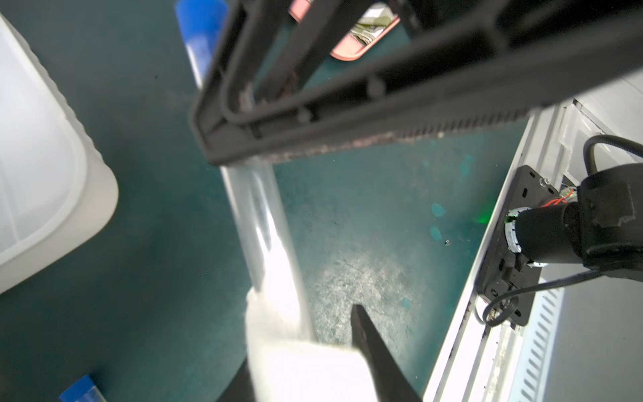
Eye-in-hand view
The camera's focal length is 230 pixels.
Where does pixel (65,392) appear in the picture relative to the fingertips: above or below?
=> below
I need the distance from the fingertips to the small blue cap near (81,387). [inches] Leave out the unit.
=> 7.9
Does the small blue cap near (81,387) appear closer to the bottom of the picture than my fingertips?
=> yes
